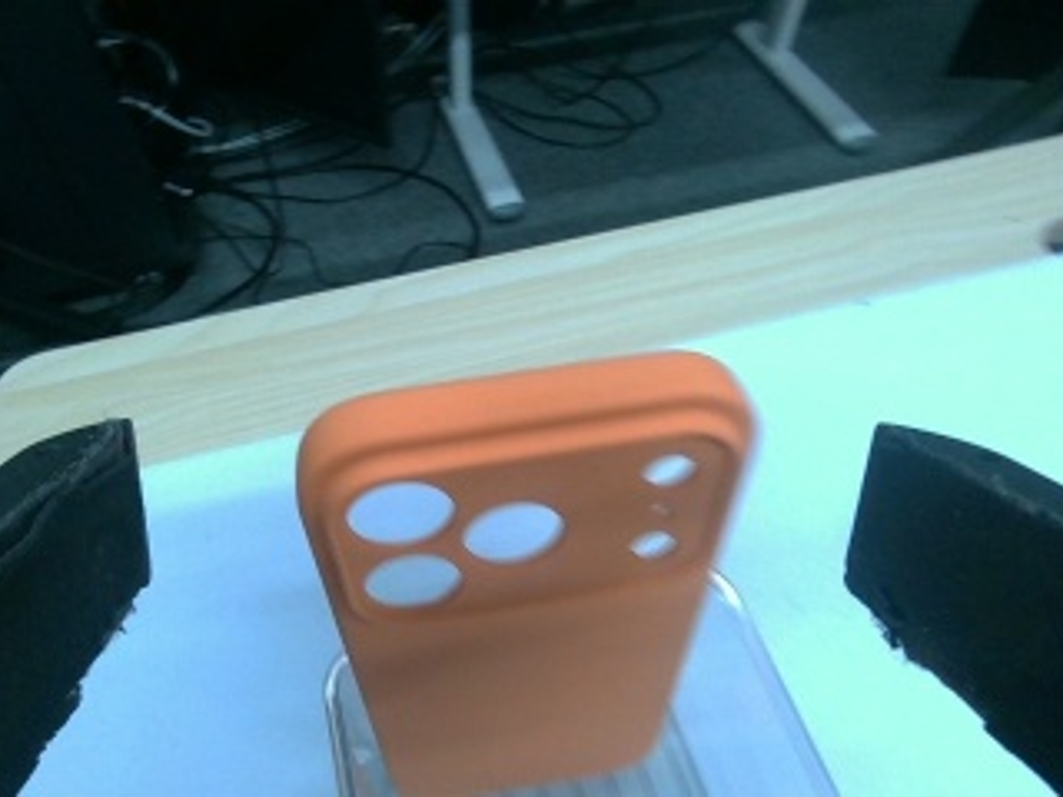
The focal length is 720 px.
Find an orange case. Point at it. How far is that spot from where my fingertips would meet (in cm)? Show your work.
Where the fingertips would meet: at (493, 446), depth ~ 11.4 cm
Orange case: at (516, 576), depth ~ 13.0 cm
Forward = object depth - fingertip depth = 13.0 - 11.4 = 1.6 cm
Right of the fingertips ~ 0.6 cm
Down from the fingertips ~ 2.4 cm
Distance = sqrt(forward**2 + right**2 + down**2) = sqrt(1.6**2 + 0.6**2 + 2.4**2) = 2.9 cm
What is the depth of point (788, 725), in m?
0.22
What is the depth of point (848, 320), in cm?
31.0
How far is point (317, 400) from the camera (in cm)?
33.2
